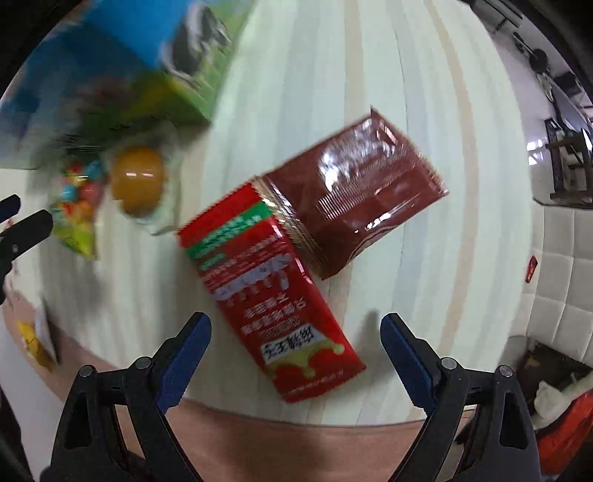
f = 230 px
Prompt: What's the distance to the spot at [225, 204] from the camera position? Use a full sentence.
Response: Looking through the camera, the spot at [225, 204] is about 0.121 metres away.

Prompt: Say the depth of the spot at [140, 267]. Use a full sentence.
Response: From the viewpoint of this photo, the spot at [140, 267] is 0.136 metres away.

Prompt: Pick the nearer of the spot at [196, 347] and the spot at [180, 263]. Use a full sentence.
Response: Of the two, the spot at [196, 347] and the spot at [180, 263], the one nearest the camera is the spot at [196, 347].

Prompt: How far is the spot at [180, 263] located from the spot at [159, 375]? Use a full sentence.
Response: The distance of the spot at [180, 263] from the spot at [159, 375] is about 0.085 metres.

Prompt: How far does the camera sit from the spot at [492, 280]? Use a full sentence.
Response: Along the camera's viewing axis, the spot at [492, 280] is 0.128 metres out.

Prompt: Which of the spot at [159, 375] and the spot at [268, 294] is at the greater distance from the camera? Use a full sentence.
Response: Between the spot at [159, 375] and the spot at [268, 294], the greater distance from the camera belongs to the spot at [268, 294].

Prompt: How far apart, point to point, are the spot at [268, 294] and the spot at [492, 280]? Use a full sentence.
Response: Measured in 3D, the distance from the spot at [268, 294] to the spot at [492, 280] is 0.164 metres.

